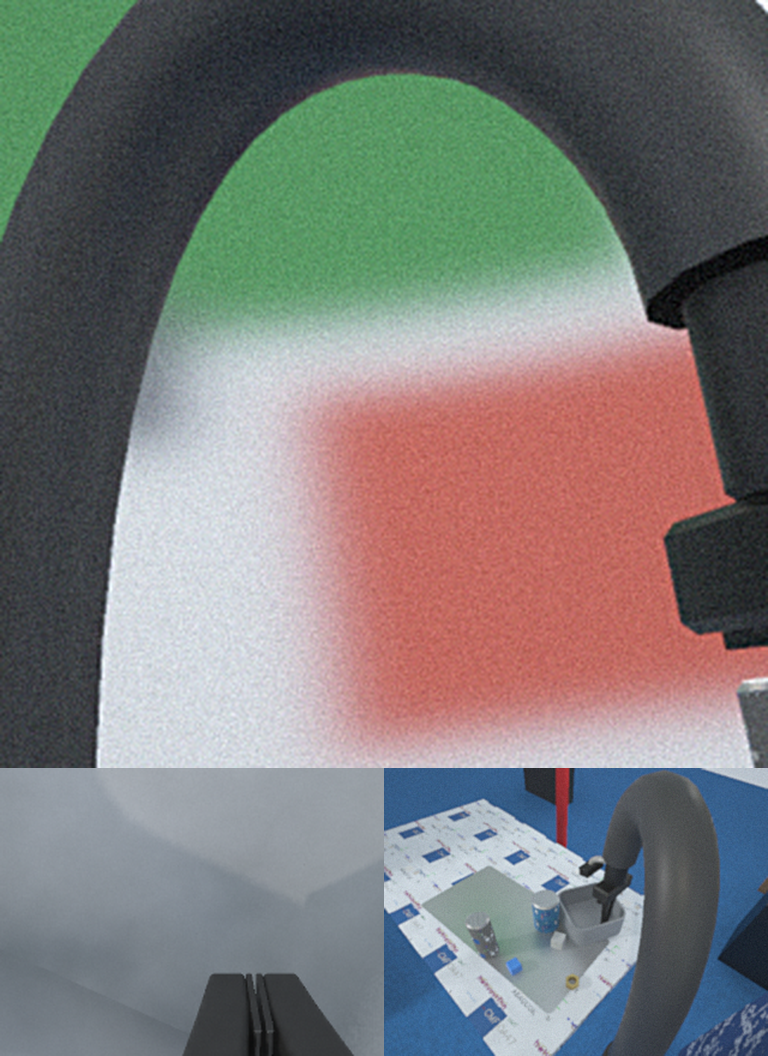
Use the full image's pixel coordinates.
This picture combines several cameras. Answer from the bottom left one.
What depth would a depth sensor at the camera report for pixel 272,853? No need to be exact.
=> Approx. 0.19 metres.
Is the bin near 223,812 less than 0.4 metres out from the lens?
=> Yes.
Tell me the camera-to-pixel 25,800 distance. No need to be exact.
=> Approx. 0.19 metres.
